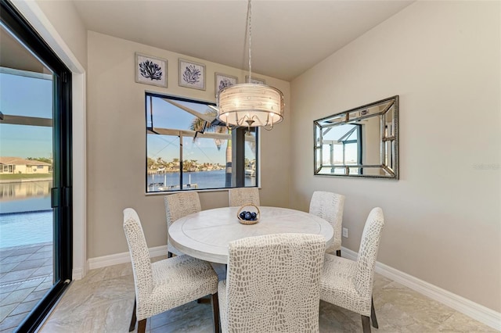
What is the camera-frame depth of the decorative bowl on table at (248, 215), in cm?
186.1
